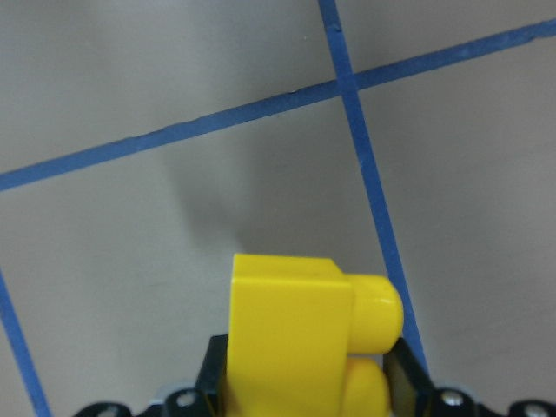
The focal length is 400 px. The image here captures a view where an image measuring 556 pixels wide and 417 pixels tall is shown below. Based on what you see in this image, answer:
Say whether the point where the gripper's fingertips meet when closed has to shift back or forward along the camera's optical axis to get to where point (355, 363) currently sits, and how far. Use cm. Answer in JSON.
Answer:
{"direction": "back", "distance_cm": 1.8}

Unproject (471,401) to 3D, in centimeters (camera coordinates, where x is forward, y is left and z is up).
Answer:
(10.9, -5.2, -5.2)

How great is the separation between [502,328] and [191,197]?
214 millimetres

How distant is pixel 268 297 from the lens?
0.402 ft

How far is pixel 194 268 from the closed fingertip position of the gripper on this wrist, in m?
0.113

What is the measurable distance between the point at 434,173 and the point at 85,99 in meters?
0.215

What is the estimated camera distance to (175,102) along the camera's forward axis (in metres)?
0.240

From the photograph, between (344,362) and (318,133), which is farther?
(318,133)

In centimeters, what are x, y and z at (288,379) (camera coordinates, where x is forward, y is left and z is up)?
(12.6, -0.3, -5.3)

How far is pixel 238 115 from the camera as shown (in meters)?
0.241

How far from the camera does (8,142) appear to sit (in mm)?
239

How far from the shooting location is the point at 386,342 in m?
0.134

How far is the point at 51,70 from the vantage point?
236 mm

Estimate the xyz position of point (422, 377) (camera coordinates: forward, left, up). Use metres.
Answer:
(0.122, -0.043, -0.051)

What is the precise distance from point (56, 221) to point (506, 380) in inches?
11.88

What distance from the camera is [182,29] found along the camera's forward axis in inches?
9.30

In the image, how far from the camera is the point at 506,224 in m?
0.252

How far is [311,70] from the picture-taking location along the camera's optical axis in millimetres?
240

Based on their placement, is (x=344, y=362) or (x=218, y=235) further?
(x=218, y=235)

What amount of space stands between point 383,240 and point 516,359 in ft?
0.390

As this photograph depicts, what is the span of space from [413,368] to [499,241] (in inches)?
6.31

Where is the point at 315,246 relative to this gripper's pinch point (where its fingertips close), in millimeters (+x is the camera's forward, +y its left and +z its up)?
(89, -10, 35)

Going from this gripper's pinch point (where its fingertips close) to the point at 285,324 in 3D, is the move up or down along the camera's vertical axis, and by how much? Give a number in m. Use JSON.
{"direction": "up", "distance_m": 0.022}

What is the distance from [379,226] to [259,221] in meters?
0.074
